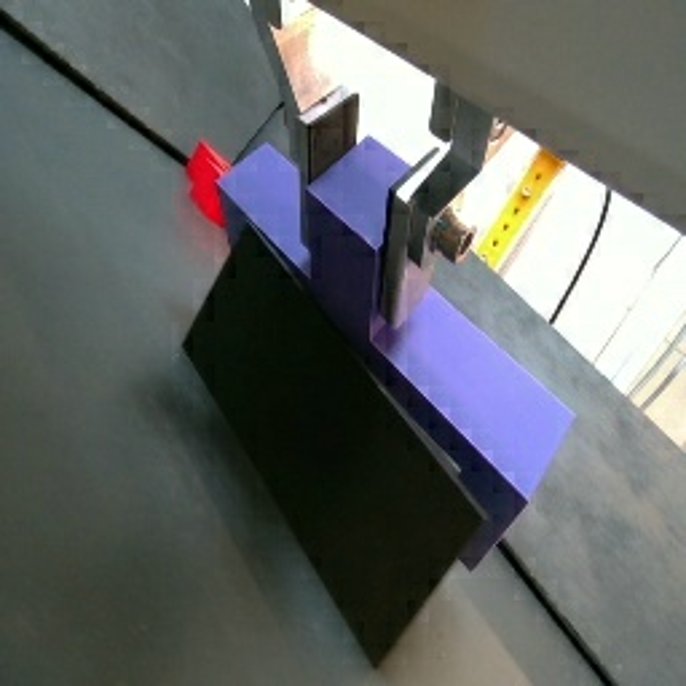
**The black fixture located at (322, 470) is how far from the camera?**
Around 14.3 centimeters

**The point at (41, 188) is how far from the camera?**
Around 18.0 centimeters

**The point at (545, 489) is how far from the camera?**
Around 34.6 centimeters

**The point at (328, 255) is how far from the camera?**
Around 14.0 centimeters

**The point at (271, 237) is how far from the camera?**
Around 17.1 centimeters

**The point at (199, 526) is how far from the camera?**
Around 11.4 centimeters

